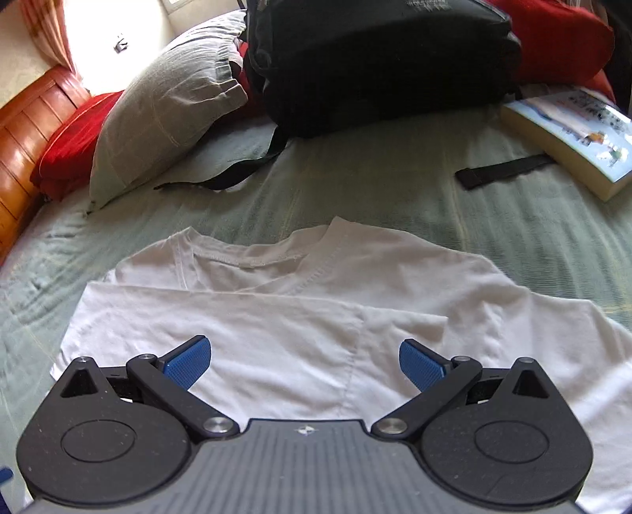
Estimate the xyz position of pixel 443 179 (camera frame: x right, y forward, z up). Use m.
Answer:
(0.131, 0.247, 0.087)

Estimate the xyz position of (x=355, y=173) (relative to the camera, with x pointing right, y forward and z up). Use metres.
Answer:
(0.051, 0.290, 0.101)

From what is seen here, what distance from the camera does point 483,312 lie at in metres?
0.161

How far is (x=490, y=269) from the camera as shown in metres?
0.172

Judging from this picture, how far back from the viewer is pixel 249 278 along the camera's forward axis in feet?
0.799

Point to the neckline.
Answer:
[253, 261]

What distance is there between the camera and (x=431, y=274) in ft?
0.619

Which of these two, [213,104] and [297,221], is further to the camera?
[213,104]

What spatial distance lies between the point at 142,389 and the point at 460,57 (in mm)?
359

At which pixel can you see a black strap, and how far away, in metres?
[502,170], 0.235 metres

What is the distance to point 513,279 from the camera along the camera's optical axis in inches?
6.76

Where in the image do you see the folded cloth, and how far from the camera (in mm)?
(277, 324), 206 mm

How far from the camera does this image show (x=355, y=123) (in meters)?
0.335

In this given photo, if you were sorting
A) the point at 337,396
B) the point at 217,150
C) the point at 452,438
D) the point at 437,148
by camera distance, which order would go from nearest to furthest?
the point at 452,438 → the point at 337,396 → the point at 437,148 → the point at 217,150

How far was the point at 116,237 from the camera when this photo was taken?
398 millimetres

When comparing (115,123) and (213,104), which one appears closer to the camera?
(213,104)

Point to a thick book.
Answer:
(573, 135)

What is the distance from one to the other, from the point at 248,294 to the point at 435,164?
21.9 centimetres

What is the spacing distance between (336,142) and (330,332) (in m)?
0.249

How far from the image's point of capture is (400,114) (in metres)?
0.318

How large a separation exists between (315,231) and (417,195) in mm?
99
